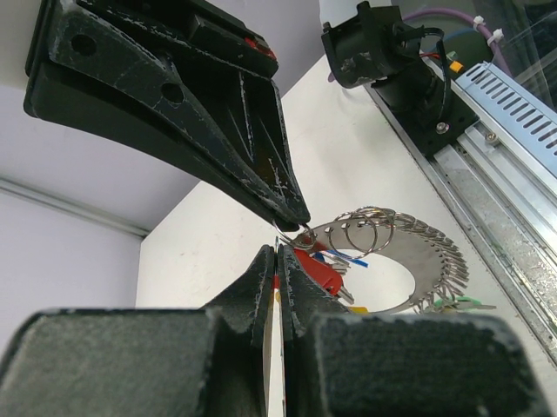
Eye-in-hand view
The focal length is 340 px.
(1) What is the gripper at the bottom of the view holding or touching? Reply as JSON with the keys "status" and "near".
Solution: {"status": "unclear", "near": "a thin metal loop and a red piece"}
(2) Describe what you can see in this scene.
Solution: A pale work surface holds a grey rounded shape edged with metallic loops, beside a small cluster of red, blue and yellow pieces. A large black part with round holes reaches in from the upper left, and dark gripper fingers rise from the bottom edge. At the right there is a metal rail, with a black mechanical unit and cables near it.
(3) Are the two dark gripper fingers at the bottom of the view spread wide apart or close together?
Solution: They are close together, with only a narrow gap between them.
(4) Which is further into the scene, the spot at x=89, y=161 or the spot at x=520, y=147? Reply in plain English.
Solution: I think the spot at x=89, y=161.
(5) Given 290 mm, is the point seen at x=318, y=269 nearer the camera than that? Write 1 for yes and 0 for no.
Solution: 1
(6) Does the spot at x=214, y=206 or the spot at x=52, y=15 sit farther from the camera? Reply in plain English.
Solution: I think the spot at x=214, y=206.
(7) From where the camera stands, is the spot at x=489, y=199 or the spot at x=181, y=203 closer? Reply in plain English.
Solution: That would be the spot at x=489, y=199.
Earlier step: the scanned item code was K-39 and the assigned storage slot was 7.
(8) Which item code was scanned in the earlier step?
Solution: The scanned item code was K-39.
